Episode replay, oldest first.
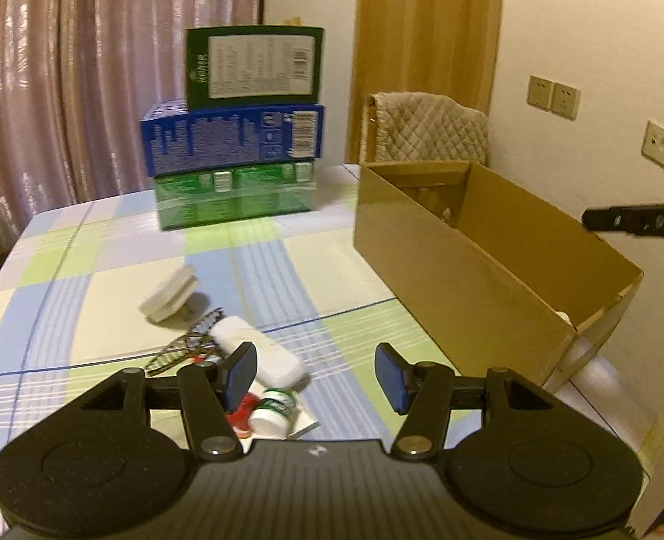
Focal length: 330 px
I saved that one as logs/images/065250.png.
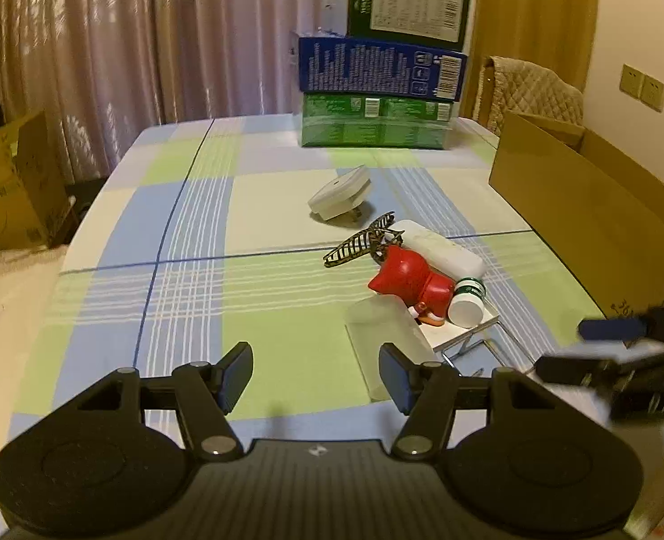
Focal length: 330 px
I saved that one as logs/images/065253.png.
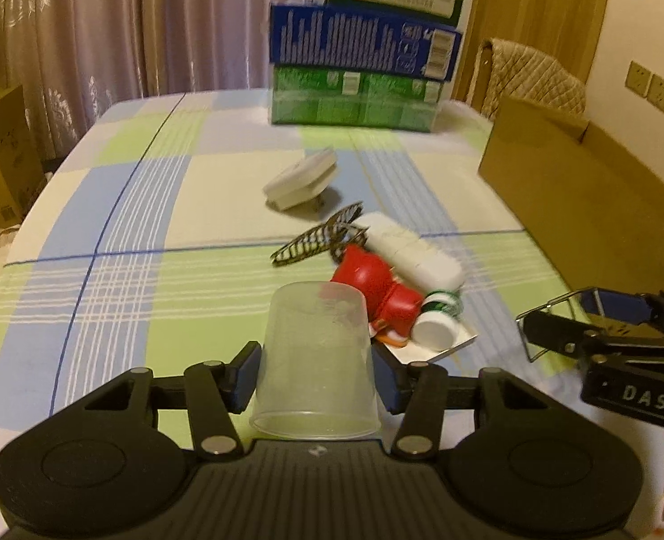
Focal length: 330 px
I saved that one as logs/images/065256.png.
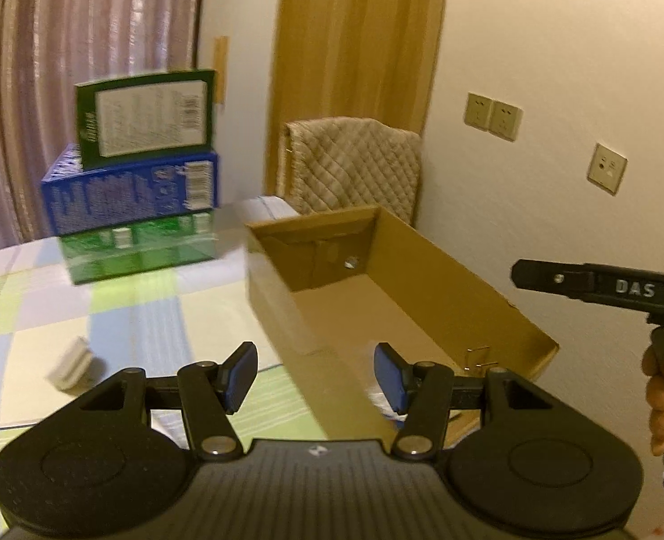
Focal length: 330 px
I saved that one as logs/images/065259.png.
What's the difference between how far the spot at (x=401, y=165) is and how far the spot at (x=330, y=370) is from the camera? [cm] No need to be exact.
61 centimeters
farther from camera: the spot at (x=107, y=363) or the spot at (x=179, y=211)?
the spot at (x=179, y=211)
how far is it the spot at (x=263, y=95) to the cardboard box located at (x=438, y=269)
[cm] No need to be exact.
55 centimeters
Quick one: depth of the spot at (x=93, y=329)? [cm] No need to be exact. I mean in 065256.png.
20 centimeters
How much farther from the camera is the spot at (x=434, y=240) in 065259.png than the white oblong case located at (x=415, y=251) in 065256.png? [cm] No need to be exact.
75 centimeters
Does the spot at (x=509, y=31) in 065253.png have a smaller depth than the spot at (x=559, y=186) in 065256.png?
no
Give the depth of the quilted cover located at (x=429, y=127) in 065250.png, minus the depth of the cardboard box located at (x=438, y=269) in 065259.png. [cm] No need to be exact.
35 centimeters
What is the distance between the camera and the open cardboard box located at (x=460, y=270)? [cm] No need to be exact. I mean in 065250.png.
29 centimeters
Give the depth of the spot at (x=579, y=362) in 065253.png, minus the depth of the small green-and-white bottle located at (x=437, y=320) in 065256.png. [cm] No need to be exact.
-7 centimeters
